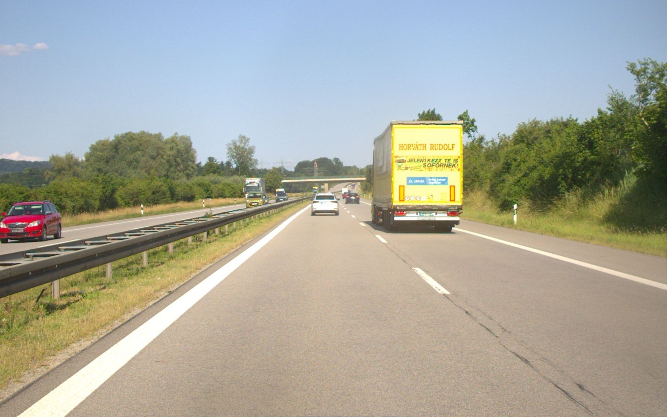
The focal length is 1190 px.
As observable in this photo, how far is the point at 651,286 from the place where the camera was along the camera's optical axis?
18.8 m

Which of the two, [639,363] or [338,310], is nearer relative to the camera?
[639,363]

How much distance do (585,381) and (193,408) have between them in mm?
3207

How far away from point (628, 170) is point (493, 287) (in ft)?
118

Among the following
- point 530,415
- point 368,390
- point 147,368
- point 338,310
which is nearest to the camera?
point 530,415

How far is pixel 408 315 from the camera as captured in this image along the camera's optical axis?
1441cm

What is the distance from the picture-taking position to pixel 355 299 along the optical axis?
53.9 feet

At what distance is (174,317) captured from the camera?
46.1 feet

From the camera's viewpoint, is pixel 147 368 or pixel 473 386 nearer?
pixel 473 386

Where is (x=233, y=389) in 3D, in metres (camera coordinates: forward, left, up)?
(9.06, 0.74, -1.40)

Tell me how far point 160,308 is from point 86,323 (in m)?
2.15

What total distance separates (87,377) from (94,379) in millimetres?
124

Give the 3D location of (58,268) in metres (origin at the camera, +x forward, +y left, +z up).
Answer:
(14.31, 3.28, -0.77)

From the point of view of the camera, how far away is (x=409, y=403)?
8.49 m

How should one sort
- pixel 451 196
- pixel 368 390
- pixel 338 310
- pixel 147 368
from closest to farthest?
pixel 368 390 < pixel 147 368 < pixel 338 310 < pixel 451 196

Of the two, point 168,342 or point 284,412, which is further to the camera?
point 168,342

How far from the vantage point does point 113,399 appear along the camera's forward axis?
8.61 metres

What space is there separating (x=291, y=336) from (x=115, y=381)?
124 inches

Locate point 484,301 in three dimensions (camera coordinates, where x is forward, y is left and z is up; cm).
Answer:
(1623, -210, -131)

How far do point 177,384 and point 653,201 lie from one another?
3853 centimetres

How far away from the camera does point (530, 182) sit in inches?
2782

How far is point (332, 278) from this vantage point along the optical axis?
19902mm

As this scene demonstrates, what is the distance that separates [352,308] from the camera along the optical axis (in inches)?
599
